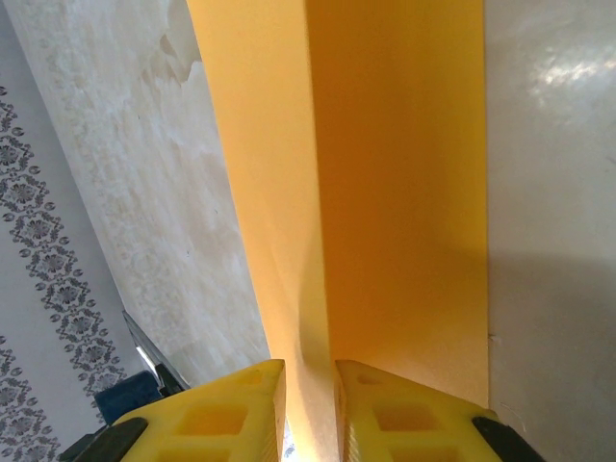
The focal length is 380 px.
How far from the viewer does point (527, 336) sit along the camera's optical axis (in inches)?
2.86

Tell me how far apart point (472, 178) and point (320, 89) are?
0.036m

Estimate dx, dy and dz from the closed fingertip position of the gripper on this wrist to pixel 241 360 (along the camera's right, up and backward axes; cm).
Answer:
(-4.0, -3.9, -13.1)

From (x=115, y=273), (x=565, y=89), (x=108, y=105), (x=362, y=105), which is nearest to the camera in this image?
(x=565, y=89)

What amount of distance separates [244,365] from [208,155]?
12.6 cm

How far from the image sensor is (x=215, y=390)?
0.074 meters

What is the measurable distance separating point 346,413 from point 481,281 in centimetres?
3.7

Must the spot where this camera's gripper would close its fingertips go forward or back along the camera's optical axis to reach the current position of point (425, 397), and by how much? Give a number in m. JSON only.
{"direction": "back", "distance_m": 0.022}

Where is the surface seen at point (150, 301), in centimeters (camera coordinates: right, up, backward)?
(-17.1, -7.2, -41.0)

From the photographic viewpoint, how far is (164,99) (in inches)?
6.91

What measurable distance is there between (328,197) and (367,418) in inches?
1.83

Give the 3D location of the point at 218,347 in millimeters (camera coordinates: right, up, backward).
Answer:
(-61, -76, -256)

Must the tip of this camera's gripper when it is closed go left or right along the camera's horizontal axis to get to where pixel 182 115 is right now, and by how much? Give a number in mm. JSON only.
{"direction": "left", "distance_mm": 56}

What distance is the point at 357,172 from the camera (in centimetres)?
8.4

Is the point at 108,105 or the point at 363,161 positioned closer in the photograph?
the point at 363,161

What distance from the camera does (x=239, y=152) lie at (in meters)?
0.127

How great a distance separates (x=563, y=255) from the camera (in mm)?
62

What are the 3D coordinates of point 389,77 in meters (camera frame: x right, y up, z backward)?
(0.016, 0.031, -0.073)

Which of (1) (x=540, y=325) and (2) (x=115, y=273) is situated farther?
(2) (x=115, y=273)

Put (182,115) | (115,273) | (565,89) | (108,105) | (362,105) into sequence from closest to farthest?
(565,89) → (362,105) → (182,115) → (108,105) → (115,273)

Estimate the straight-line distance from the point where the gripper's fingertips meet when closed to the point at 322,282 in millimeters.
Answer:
24

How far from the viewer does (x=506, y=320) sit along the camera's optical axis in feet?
0.247

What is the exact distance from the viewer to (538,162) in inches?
2.38

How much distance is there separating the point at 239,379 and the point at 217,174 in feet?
0.327

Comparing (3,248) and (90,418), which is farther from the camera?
(90,418)

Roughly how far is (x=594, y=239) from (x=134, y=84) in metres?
0.214

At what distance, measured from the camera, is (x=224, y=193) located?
0.159 m
